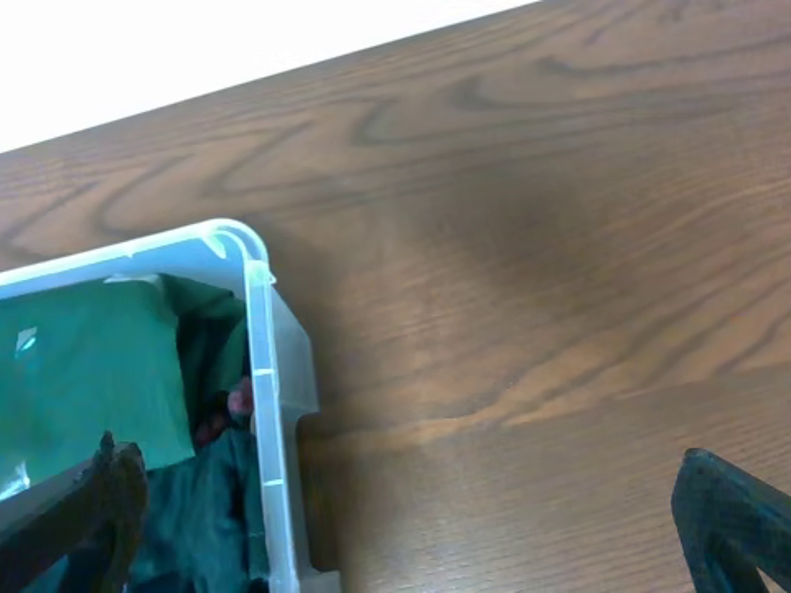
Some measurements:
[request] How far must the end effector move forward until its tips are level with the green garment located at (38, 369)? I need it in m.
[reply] 0.155 meters.
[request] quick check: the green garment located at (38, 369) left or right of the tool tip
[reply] Left.
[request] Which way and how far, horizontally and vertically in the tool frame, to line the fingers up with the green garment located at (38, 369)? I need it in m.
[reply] Left: 0.189 meters / down: 0.075 meters.
